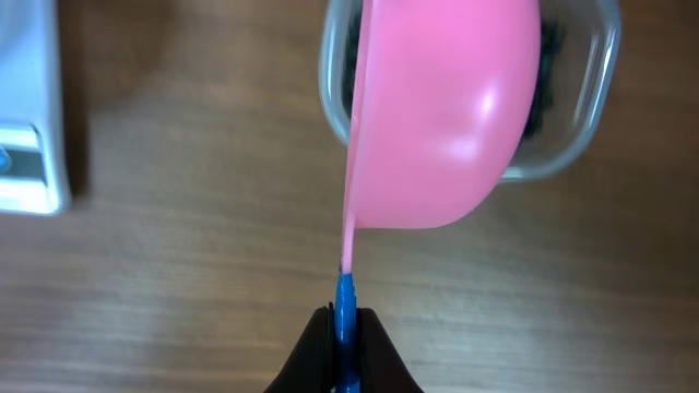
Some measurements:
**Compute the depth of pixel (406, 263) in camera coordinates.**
Maybe 29.3cm.

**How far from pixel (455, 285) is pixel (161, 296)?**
I get 24.2cm.

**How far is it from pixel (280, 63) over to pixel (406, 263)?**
It comes to 18.3cm.

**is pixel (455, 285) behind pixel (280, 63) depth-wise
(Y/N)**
Y

